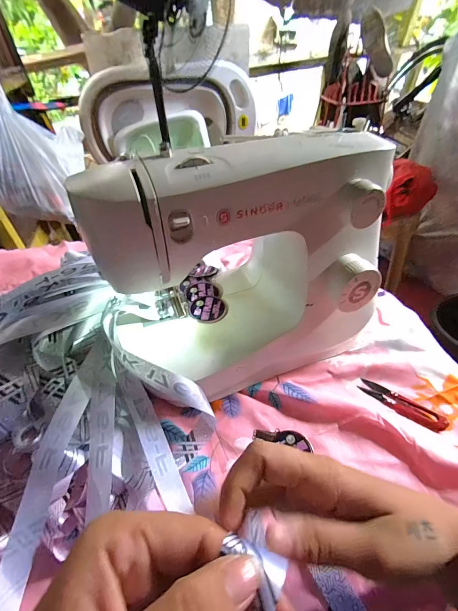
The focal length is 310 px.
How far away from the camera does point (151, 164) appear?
0.944 feet

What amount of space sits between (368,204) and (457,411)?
0.284m

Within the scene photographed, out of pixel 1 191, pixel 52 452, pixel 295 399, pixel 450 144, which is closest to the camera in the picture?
pixel 52 452

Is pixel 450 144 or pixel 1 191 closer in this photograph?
pixel 1 191

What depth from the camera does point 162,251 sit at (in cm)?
30.2

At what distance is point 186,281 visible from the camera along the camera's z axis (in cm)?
46.6

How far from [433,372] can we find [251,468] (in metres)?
0.378

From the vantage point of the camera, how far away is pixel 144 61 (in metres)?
1.324

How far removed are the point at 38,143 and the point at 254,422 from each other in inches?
45.79

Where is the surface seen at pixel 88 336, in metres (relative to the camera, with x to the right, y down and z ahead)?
(-0.173, 0.038, 0.381)

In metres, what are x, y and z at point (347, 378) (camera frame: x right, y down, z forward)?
(0.165, 0.101, 0.432)

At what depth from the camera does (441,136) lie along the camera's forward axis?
1.227m

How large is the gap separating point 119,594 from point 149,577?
1.2 cm

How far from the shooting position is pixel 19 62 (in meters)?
1.328

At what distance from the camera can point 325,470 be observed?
0.166 metres

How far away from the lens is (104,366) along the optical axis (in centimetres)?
37.0

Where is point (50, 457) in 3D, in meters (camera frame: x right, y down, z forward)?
(-0.173, 0.147, 0.300)

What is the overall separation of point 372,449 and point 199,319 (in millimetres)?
254

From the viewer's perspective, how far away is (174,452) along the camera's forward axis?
0.350m

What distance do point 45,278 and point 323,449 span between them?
403 mm

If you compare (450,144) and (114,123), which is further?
(114,123)

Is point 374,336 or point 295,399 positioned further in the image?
point 374,336

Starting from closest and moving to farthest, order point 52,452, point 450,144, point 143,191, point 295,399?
point 143,191 < point 52,452 < point 295,399 < point 450,144
